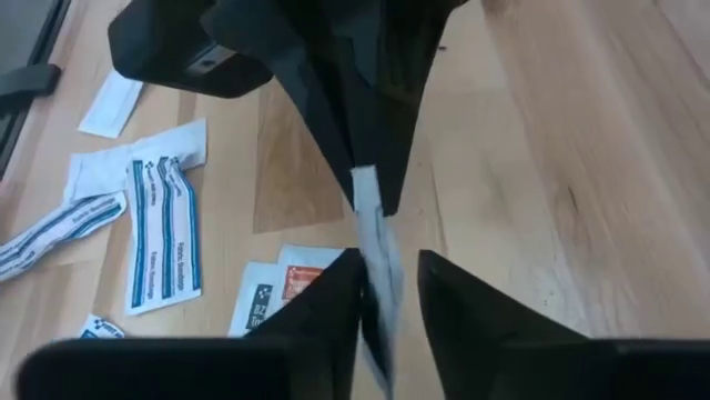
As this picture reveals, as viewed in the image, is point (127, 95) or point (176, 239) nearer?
point (176, 239)

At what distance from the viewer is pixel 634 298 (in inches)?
4.89

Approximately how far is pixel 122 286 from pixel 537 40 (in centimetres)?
23.7

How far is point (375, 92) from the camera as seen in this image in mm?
106

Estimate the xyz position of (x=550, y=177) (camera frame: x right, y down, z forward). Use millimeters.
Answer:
(80, -10, 148)

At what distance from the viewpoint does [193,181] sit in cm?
19.2

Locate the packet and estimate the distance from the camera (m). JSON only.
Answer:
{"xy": [375, 240], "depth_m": 0.092}

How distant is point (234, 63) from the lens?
14.2cm

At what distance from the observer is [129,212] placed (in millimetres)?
193

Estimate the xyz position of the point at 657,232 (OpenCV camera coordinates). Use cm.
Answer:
(11.0, 1.2, 13.1)

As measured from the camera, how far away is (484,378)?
64 millimetres

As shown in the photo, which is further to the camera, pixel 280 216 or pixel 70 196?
pixel 70 196

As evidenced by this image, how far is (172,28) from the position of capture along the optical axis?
126 millimetres

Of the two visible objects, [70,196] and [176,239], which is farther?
[70,196]

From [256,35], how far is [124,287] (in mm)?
141

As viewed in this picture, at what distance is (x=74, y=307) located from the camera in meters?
0.177

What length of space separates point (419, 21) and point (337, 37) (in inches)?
1.09

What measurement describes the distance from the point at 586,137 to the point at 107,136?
0.262 meters
